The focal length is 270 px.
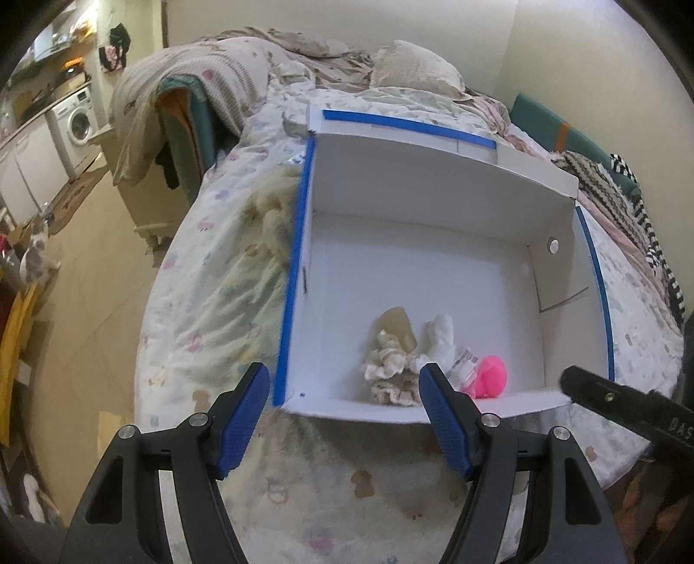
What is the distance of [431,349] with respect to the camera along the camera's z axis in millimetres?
254

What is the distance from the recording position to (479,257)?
0.321 meters

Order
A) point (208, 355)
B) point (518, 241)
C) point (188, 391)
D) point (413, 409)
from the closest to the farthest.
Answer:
1. point (413, 409)
2. point (188, 391)
3. point (208, 355)
4. point (518, 241)

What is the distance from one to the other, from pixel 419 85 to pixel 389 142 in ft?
3.172

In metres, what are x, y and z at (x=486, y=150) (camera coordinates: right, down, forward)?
(0.274, -0.279, 0.406)

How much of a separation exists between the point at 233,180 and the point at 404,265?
305 mm

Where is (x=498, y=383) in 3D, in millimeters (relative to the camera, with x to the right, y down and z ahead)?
(157, 90, 230)

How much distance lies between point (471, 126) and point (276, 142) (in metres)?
0.712

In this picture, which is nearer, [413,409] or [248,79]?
[413,409]

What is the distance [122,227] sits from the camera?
95.9 centimetres

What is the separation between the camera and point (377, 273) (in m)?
0.299

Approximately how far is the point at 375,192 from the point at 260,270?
0.163m

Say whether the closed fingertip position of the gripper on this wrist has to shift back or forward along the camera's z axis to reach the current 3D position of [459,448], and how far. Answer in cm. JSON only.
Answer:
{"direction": "back", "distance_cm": 6.5}

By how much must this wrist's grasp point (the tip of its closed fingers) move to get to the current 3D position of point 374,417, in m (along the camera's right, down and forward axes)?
(0.018, 0.037, 0.015)

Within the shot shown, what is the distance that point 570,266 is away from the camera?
0.251 m

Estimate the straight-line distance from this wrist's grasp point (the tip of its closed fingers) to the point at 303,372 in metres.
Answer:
0.136

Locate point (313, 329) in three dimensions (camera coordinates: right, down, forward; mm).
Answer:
(-32, 35, 271)

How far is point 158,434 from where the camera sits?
65mm

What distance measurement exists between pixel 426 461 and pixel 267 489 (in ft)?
0.495

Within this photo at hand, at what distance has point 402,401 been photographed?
203 millimetres

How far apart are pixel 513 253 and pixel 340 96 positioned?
0.809 m

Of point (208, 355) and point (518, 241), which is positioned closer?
point (208, 355)

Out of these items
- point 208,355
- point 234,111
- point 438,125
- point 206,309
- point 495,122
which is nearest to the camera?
point 208,355

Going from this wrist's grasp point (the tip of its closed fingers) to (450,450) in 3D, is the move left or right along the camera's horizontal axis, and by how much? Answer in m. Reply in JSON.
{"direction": "right", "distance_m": 0.035}

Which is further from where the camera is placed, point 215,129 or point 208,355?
point 215,129

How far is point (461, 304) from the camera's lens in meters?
0.295

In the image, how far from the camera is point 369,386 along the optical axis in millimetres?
253
